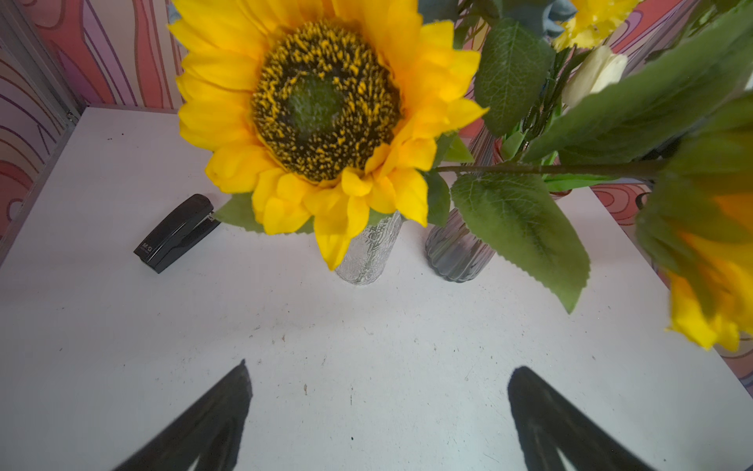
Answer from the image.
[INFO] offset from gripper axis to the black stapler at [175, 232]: left 0.257 metres, then down 0.064 metres
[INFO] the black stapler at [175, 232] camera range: 0.334 metres
